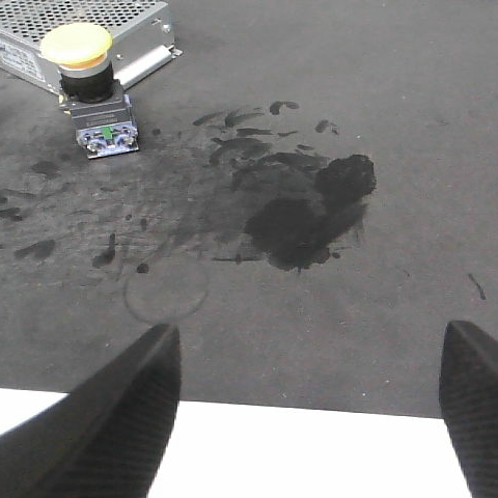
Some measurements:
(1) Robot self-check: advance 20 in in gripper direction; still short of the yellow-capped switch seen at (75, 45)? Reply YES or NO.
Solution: NO
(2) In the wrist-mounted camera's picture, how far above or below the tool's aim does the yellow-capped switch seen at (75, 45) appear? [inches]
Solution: Up by 2.6 in
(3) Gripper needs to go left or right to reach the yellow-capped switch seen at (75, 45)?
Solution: Left
